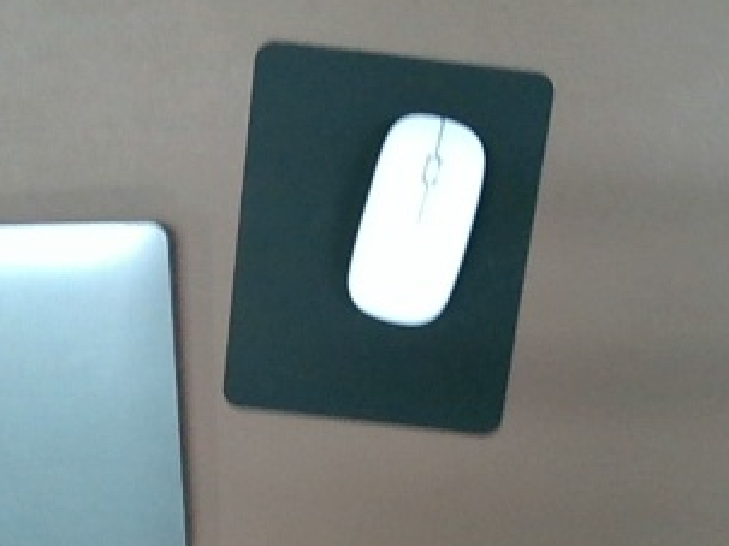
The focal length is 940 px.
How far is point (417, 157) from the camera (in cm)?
49.8
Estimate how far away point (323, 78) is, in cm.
51.0
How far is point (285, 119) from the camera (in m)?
0.514
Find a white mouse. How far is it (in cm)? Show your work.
Position in the image: (429, 176)
Edges: (390, 323), (444, 118)
Size in the image = √((444 - 390)² + (323 - 118)²) = 212 px
Physical size ≈ 11.6 cm
Depth = focal length · physical size / size in the image = 940 · 11.6 / 212 = 51.4 cm
